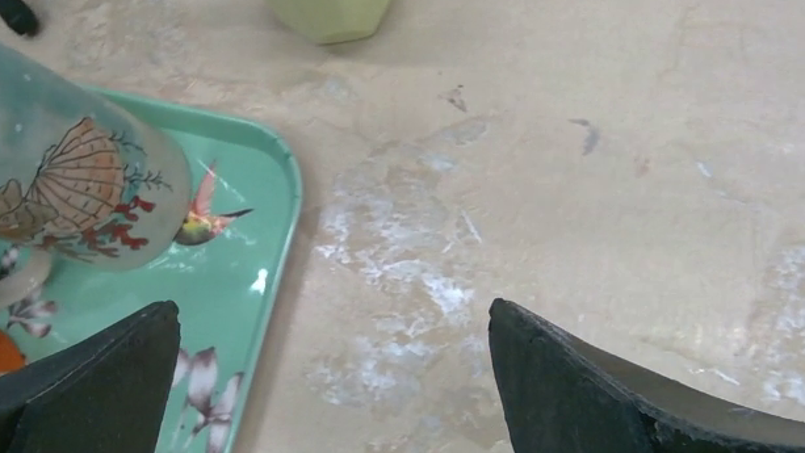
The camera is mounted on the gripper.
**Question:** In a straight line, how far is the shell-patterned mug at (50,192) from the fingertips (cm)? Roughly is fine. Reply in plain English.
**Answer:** About 16 centimeters.

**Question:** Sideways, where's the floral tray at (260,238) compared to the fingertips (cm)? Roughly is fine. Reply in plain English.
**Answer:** 4 centimeters left, approximately.

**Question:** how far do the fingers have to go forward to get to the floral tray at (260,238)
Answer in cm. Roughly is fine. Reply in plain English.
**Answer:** Estimated 14 centimeters.

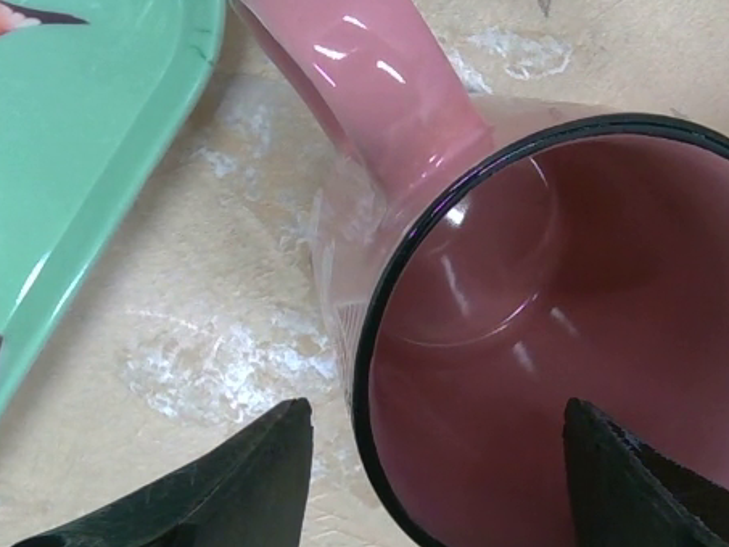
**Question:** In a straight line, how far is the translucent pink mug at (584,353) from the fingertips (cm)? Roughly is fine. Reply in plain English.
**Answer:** About 6 centimeters.

